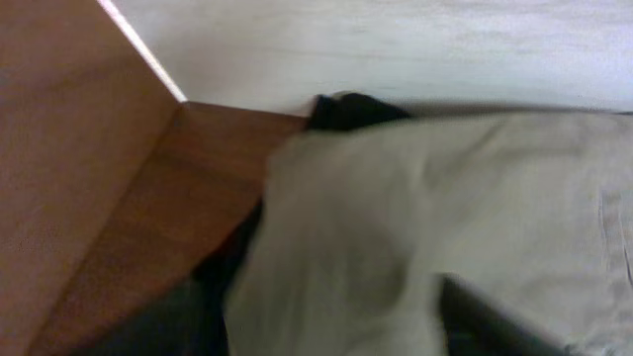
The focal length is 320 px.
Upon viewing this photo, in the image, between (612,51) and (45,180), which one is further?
(45,180)

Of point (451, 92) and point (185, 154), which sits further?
point (185, 154)

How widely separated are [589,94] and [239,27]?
9.59 inches

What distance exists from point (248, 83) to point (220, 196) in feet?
0.362

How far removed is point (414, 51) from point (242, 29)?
130mm

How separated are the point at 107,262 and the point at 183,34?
0.712 ft

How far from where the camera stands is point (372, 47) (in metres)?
0.222

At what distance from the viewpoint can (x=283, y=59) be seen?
0.261m

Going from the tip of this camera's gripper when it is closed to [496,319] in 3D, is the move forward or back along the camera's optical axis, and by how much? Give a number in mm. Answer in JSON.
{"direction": "back", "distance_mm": 29}

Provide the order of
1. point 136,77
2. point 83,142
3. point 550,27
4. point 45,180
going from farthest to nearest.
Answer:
1. point 136,77
2. point 83,142
3. point 45,180
4. point 550,27

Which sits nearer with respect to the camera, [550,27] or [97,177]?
[550,27]

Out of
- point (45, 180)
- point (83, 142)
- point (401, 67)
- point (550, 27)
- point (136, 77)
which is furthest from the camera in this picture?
point (136, 77)

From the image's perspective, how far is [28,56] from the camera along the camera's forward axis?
0.244m

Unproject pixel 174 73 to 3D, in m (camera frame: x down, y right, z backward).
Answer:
(-0.109, -0.149, -0.332)

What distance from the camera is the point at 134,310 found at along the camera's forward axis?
26.7cm

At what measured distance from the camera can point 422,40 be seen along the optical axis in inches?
8.04

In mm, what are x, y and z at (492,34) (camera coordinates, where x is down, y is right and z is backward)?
(-85, 102, -186)

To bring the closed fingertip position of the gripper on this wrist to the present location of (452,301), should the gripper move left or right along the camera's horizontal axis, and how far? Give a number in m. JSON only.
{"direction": "right", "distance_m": 0.037}

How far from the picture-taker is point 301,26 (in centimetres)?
22.5

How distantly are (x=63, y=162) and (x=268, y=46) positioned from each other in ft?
0.672

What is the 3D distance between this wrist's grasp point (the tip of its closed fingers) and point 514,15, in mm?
181

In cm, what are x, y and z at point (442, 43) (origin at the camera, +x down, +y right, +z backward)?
(-8.6, 7.8, -20.1)

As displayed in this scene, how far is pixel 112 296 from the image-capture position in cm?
27.6

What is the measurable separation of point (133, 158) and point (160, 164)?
0.094 feet

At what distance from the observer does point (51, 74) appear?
260mm

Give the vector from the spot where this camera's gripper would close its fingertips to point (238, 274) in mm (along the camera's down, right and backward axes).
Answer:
(34, -55, -132)

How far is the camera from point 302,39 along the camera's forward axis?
235 mm
